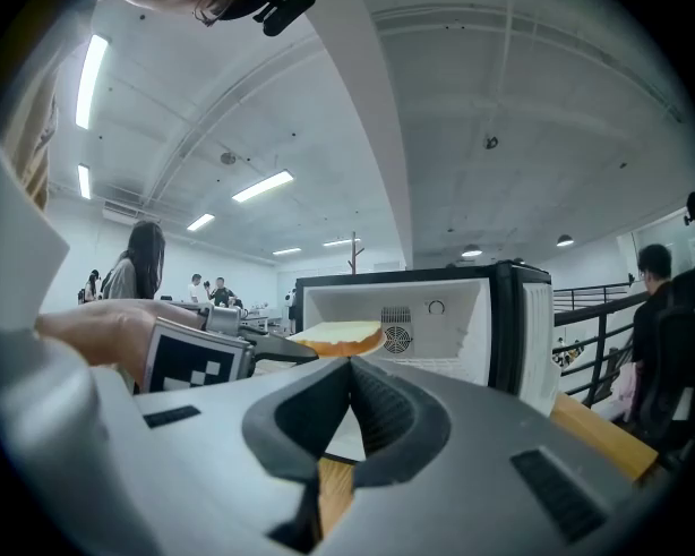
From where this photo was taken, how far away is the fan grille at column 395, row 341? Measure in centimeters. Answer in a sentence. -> In camera coordinates, the fan grille at column 395, row 341 has a depth of 46.4 cm.
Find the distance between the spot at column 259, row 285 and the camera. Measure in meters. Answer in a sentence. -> Relative to the camera, the spot at column 259, row 285 sits at a depth of 5.794 m.
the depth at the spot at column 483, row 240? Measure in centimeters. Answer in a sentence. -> The camera is separated from the spot at column 483, row 240 by 460.4 cm.
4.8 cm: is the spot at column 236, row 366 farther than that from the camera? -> yes
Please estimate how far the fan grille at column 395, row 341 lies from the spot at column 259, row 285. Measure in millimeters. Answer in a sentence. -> Measured in 3D, the distance from the fan grille at column 395, row 341 to the spot at column 259, row 285 is 6269 mm.
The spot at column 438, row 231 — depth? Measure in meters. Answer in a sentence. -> In this image, the depth of the spot at column 438, row 231 is roughly 4.447 m.
